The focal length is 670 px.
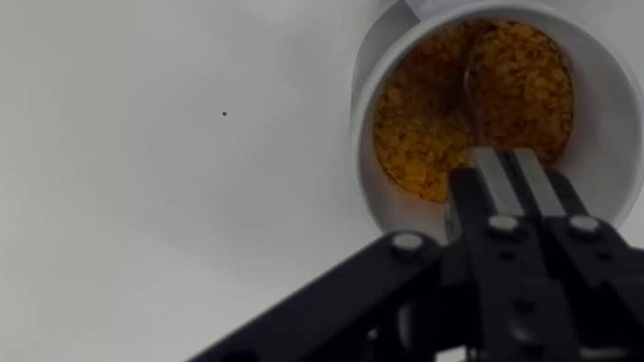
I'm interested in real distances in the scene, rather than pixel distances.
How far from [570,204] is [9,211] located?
263mm

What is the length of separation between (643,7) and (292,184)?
6.83 inches

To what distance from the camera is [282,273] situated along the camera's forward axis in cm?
32.5

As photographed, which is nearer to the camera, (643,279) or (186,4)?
(643,279)

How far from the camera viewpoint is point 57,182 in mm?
313

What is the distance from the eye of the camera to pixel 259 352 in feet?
0.315

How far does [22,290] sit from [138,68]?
121 mm

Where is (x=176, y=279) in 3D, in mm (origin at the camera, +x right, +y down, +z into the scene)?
(-67, 45, 328)

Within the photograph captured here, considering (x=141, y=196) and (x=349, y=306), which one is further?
(x=141, y=196)

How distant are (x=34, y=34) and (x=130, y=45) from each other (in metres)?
0.040

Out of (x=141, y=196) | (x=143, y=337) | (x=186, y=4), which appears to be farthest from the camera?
(x=143, y=337)

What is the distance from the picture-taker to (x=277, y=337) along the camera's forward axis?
99mm

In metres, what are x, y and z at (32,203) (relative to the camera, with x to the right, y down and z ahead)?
(-0.129, 0.009, 0.316)

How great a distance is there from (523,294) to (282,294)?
0.239 m

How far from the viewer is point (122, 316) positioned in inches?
13.19

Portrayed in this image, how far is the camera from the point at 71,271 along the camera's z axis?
32.8 centimetres

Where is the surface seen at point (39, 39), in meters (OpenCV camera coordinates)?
(-0.119, -0.061, 0.291)

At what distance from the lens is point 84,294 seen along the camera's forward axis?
0.332 m

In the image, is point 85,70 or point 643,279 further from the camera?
point 85,70

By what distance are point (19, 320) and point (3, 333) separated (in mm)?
11

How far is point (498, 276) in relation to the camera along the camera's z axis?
0.105 metres

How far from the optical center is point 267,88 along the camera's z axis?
0.967 ft

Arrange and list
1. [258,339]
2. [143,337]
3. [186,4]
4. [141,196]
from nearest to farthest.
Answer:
[258,339], [186,4], [141,196], [143,337]
